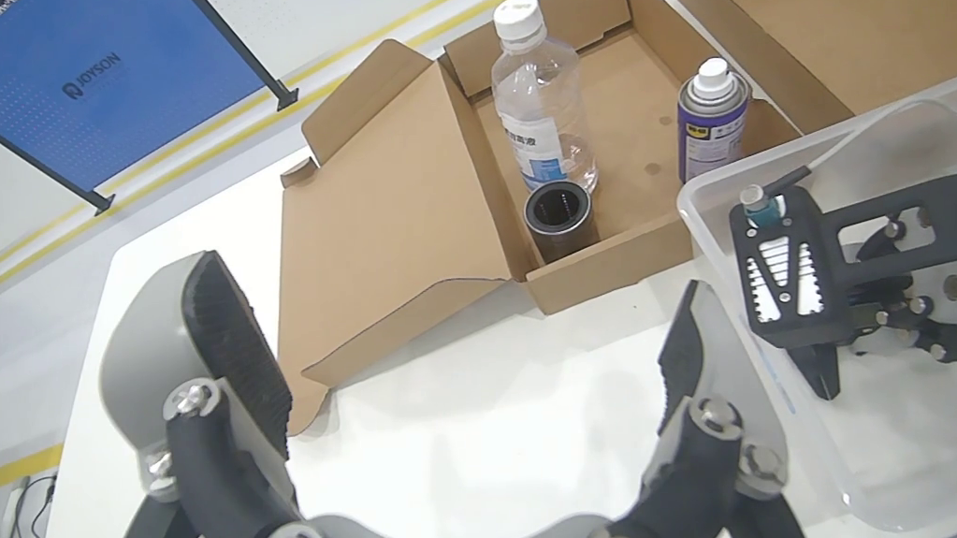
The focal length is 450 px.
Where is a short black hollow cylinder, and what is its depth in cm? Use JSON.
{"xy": [562, 216], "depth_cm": 35.2}
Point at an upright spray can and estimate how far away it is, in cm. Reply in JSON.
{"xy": [710, 117], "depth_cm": 29.5}
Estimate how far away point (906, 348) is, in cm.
26.3
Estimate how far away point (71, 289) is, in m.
2.550
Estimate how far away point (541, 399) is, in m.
0.339
